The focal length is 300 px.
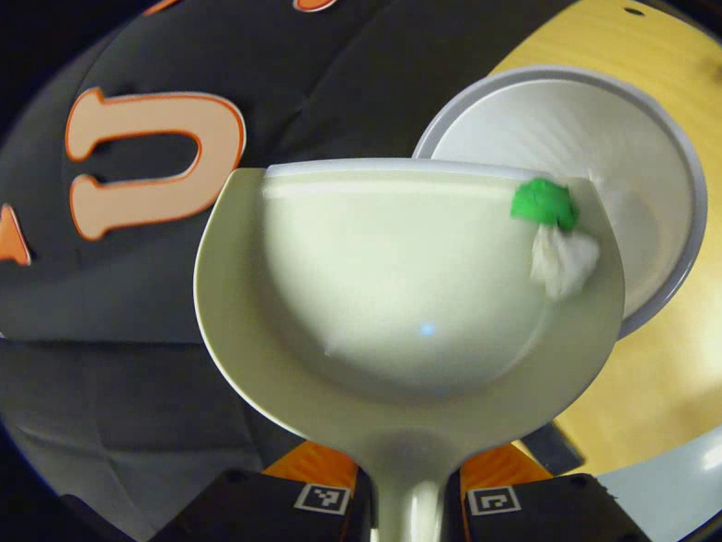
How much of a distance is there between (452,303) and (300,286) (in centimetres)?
7.9

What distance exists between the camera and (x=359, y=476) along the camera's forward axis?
0.075 meters

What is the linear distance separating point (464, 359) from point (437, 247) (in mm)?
65

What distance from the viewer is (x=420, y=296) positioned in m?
0.141

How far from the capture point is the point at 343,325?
5.76 inches

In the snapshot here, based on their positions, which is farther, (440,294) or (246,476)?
(440,294)

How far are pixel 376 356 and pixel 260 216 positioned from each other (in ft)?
0.358

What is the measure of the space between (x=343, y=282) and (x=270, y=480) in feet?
0.356

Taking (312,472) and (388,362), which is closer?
(312,472)

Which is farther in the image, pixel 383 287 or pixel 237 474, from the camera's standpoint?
pixel 383 287

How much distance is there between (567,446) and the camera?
229 millimetres

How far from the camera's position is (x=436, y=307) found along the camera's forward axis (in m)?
0.138

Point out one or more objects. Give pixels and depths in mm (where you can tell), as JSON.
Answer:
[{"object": "green paper ball", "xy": [544, 201]}, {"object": "white garbage bin", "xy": [645, 167]}, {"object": "white paper wad", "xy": [562, 263]}, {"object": "dustpan", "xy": [406, 286], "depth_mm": 143}]

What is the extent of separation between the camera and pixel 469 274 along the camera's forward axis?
0.137 m

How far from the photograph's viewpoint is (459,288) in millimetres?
138

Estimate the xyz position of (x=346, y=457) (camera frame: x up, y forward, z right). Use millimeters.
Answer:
(-78, 88, -9)

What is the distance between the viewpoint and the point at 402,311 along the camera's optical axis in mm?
142

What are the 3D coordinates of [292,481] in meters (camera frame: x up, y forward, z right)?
(-0.071, 0.065, -0.024)
